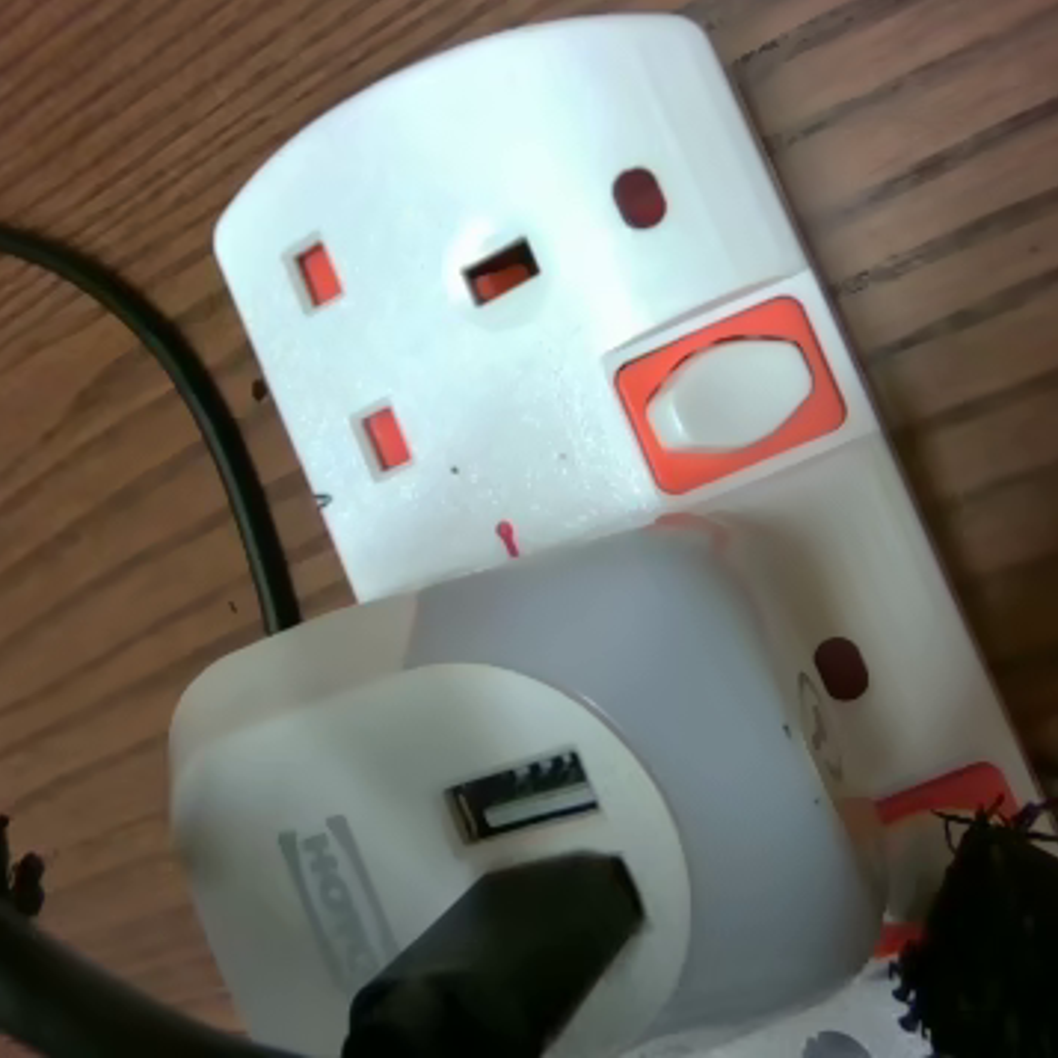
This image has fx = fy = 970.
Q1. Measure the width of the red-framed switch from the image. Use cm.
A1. 1.5 cm

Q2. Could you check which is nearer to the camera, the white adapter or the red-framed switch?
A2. the white adapter

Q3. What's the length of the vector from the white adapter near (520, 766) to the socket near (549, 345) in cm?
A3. 4.9 cm

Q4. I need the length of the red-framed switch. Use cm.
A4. 2.2 cm

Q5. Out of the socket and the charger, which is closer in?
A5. the charger

